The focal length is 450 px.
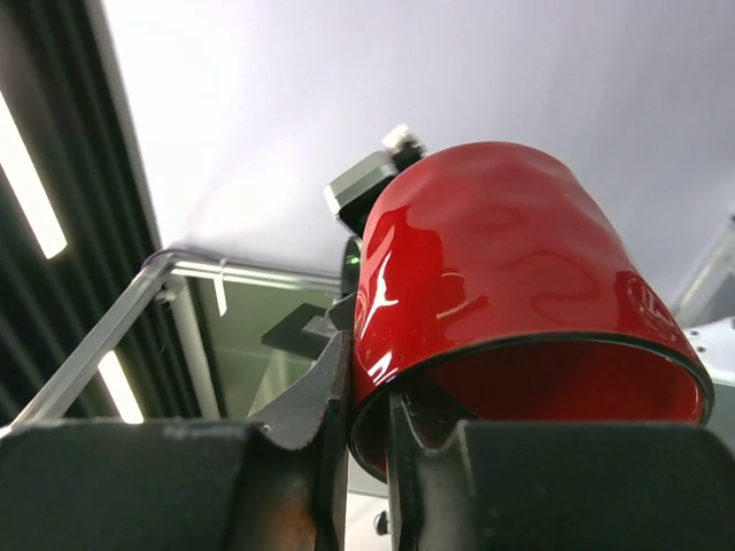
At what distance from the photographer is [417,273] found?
0.11 m

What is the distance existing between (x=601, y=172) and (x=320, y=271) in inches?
18.98

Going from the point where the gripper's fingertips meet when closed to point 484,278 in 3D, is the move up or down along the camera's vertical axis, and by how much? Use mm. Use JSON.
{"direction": "up", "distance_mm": 20}

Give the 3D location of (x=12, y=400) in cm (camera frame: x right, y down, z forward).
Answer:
(-146.9, 48.9, 181.4)

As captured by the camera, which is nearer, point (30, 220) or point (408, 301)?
point (408, 301)

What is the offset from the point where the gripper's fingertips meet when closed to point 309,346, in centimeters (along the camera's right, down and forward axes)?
(-10.3, 9.1, 60.8)

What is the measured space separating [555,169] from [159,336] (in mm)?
3304

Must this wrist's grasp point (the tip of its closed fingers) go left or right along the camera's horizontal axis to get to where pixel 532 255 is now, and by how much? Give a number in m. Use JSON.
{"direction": "right", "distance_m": 0.039}

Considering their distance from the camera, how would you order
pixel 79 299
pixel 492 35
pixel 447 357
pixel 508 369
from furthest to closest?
pixel 79 299, pixel 492 35, pixel 508 369, pixel 447 357

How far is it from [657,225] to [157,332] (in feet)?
9.95

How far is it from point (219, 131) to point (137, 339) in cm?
256.5

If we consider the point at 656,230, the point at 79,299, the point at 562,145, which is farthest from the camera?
the point at 79,299

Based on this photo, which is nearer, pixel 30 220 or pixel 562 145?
pixel 562 145

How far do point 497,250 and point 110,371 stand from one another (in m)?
2.98

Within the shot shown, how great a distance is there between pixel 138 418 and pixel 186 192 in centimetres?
275.7

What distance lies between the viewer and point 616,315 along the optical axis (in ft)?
0.30

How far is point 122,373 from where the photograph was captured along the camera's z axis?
2716 mm

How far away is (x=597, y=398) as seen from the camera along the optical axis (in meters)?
0.14

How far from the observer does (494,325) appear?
0.301ft

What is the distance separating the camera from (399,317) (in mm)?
109

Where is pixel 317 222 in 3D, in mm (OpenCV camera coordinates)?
(-92, -98, 759)

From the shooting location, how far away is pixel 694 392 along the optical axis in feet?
0.37

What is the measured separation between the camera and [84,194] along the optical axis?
2.10 meters

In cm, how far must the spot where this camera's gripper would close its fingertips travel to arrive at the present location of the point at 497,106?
54.6

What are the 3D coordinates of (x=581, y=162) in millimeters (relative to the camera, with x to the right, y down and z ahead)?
(298, -168, 635)

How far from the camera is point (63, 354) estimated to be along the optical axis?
2.15 m

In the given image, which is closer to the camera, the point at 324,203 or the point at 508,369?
the point at 508,369
